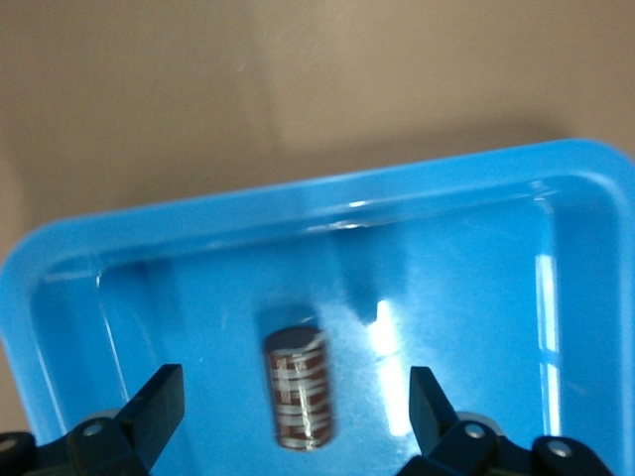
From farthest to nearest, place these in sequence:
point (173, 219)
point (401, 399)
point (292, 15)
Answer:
point (401, 399), point (292, 15), point (173, 219)

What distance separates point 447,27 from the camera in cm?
16.3

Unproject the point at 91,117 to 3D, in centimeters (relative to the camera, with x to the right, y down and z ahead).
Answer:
(-9.6, -5.2, 16.0)

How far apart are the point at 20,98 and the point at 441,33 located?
0.178m

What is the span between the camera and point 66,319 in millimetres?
155

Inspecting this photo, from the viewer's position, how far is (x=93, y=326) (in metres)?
0.167

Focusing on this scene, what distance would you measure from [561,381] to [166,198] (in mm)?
213

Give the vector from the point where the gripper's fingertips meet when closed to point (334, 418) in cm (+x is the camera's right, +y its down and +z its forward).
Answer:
(1.7, 2.6, 2.6)

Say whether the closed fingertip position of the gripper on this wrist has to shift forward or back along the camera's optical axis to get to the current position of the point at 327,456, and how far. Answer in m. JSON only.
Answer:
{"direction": "forward", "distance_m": 0.030}

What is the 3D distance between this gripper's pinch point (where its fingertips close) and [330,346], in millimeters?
27

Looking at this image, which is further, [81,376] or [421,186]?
[81,376]

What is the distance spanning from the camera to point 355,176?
0.139m

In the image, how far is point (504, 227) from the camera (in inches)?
7.00

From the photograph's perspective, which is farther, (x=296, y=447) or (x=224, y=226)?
(x=296, y=447)

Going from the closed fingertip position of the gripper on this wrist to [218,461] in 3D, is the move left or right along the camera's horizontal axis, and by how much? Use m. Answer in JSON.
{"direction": "left", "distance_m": 0.041}

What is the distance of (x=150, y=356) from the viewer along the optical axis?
0.584ft

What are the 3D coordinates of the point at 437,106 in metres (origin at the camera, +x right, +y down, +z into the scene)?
(0.051, -0.060, 0.168)

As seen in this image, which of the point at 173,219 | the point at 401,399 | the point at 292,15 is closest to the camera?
the point at 173,219

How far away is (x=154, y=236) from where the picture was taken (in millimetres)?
138

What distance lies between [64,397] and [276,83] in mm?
156

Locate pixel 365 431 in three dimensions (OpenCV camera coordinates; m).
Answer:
(0.023, 0.096, 0.193)

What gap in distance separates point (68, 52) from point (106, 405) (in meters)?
0.152

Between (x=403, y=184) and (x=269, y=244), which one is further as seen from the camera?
(x=269, y=244)

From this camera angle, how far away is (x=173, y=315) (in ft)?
0.575

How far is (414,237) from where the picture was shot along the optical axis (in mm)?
176

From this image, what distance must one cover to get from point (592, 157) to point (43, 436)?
0.241 m

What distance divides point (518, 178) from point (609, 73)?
0.266 ft
